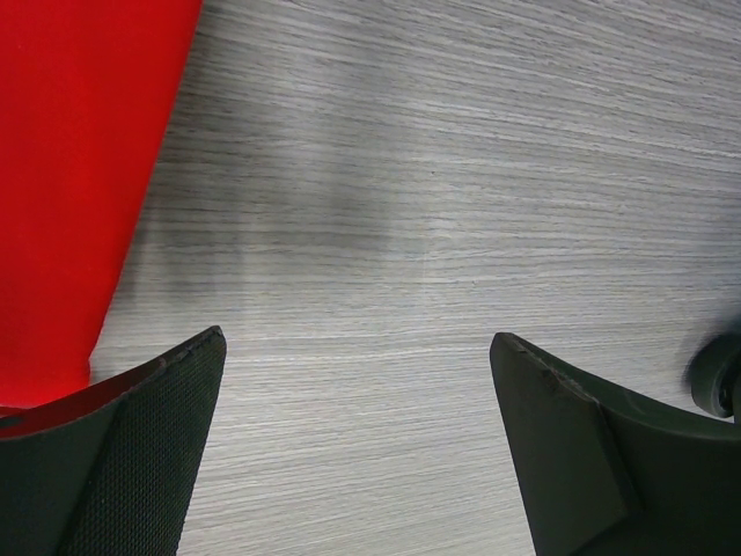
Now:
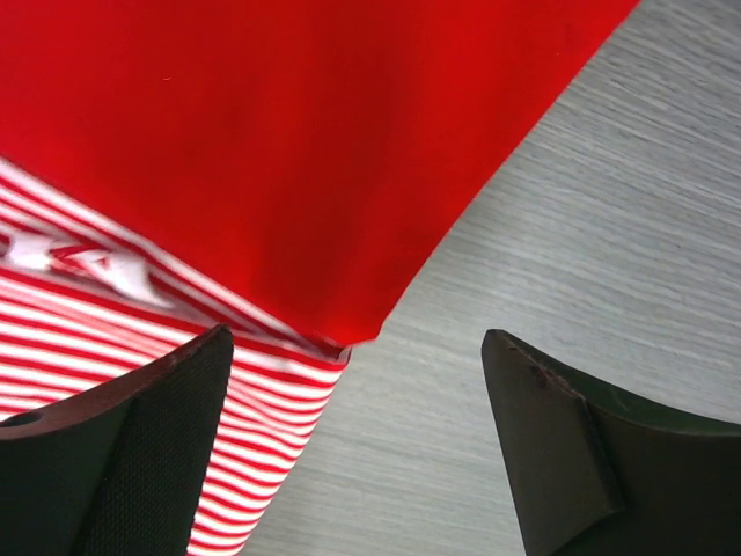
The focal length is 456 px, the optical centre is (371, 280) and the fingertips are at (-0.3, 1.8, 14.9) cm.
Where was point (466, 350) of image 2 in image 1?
[249, 349]
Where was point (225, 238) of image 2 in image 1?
out of view
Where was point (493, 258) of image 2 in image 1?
[232, 242]
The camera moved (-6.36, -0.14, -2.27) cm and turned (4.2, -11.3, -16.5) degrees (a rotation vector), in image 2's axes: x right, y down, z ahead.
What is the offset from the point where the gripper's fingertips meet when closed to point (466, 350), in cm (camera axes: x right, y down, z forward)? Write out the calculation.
Same point in image 1: (249, 349)
Lens distortion: small
Corrected for the turn = (249, 349) rotated by (-4.2, 11.3, 16.5) degrees = (321, 356)
Parallax in x = 321 − 466 = -145 px
Pixels from centre = 321 − 371 = -50 px
Depth = (focal length × move right − pixels from centre × move ahead) / parallax = (456 × (-6.36) − (-50) × (-2.27)) / (-145) = (-2900.16 − 113.5) / (-145) = -3013.66 / (-145) = 20.8 cm
Right of the camera = (x − centre x) × depth / focal length = (466 − 371) × 20.8 / 456 = 4.3 cm
Down from the camera = (y − centre y) × depth / focal length = (350 − 280) × 20.8 / 456 = 3.2 cm
From the fingertips = (right, down, depth) − fingertips = (4.3, 3.2, 20.8) − (-0.3, 1.8, 14.9) = (4.6, 1.4, 5.9) cm
If I closed now, would that point be between the fingertips? no
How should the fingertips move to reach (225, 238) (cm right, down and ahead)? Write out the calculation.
Same point in image 1: out of view, so can't triangulate
Depth by eye ≈ 16.2 cm
Right of the camera = (x − centre x) × depth / focal length = (225 − 371) × 16.2 / 456 = -5.2 cm
Down from the camera = (y − centre y) × depth / focal length = (238 − 280) × 16.2 / 456 = -1.5 cm
From the fingertips = (right, down, depth) − fingertips = (-5.2, -1.5, 16.2) − (-0.3, 1.8, 14.9) = (-4.9, -3.3, 1.3) cm
If I closed now, would that point be between the fingertips? no
